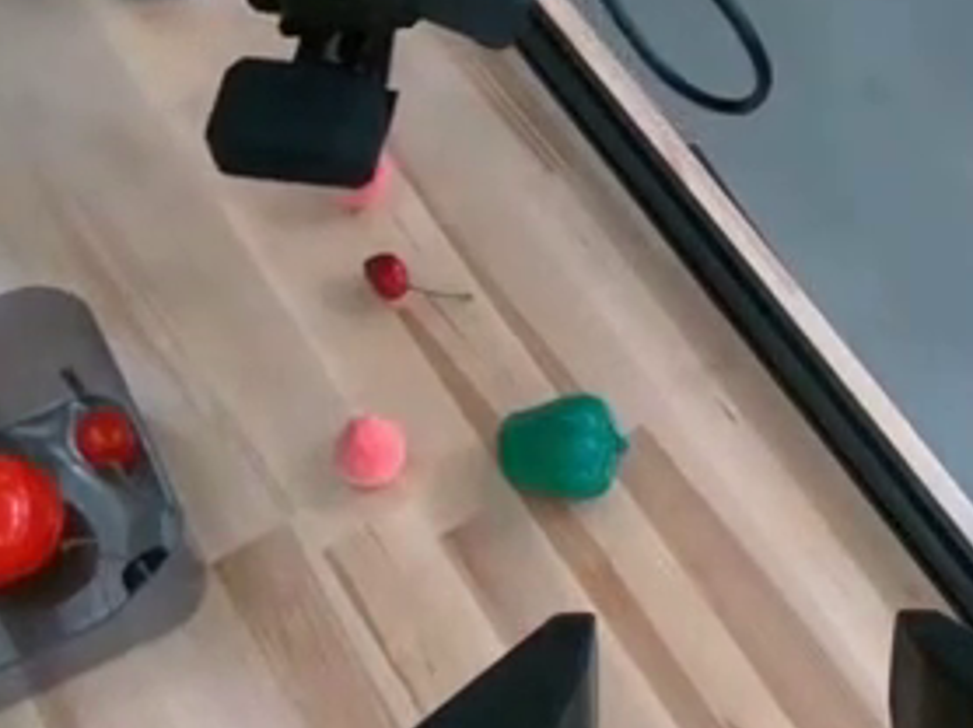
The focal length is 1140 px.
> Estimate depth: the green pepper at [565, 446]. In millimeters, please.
508
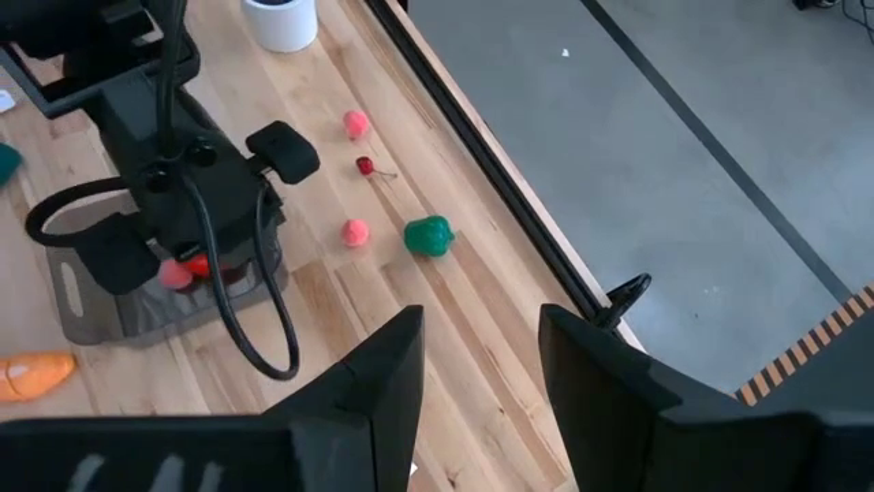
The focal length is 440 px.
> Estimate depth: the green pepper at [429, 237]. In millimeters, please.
510
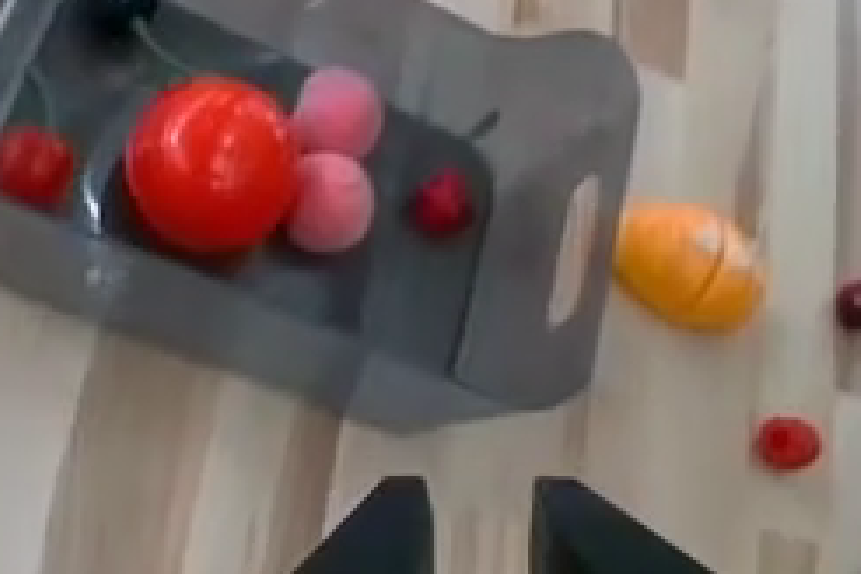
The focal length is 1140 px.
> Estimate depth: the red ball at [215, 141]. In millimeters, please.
352
